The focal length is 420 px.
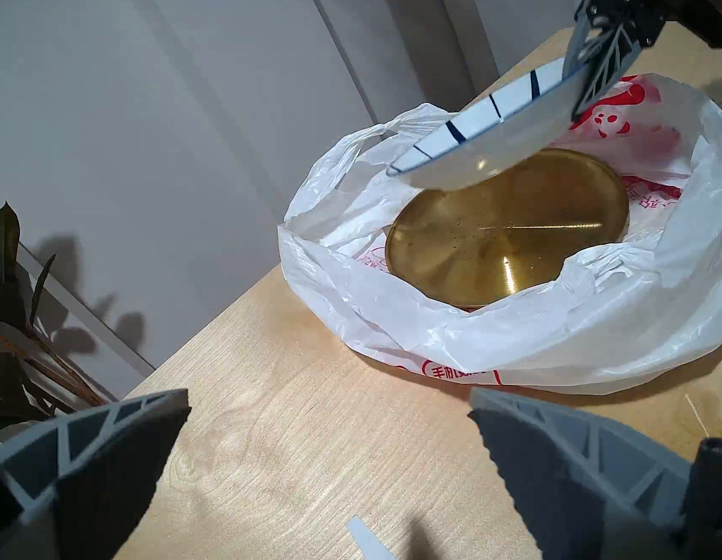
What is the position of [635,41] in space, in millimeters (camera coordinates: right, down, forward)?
(185, -159, 248)

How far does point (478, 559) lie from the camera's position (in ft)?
0.710

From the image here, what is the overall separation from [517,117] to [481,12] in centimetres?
206.1

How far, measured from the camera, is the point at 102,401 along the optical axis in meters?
1.284

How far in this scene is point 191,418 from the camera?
406 millimetres

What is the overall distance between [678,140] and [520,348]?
0.273 m

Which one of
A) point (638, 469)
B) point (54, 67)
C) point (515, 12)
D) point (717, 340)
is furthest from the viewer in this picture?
point (515, 12)

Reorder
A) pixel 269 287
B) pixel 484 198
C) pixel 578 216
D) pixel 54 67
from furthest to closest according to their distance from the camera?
pixel 54 67, pixel 269 287, pixel 484 198, pixel 578 216

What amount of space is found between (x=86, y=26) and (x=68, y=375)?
44.60 inches

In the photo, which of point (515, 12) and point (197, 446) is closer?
point (197, 446)

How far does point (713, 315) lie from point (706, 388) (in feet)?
0.178

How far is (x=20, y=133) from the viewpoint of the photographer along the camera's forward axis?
112.8 cm

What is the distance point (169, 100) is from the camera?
4.498ft

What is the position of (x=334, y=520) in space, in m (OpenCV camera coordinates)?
(-0.017, 0.163, 0.269)

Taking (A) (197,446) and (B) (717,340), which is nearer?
(B) (717,340)

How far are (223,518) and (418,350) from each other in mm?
212

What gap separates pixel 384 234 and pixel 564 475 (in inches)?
15.88

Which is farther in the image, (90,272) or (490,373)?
(90,272)

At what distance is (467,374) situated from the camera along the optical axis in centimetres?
24.7

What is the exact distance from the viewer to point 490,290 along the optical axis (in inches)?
13.93

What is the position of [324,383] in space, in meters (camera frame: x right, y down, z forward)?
(-0.031, 0.093, 0.366)

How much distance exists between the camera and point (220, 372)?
442mm

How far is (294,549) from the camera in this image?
265 millimetres
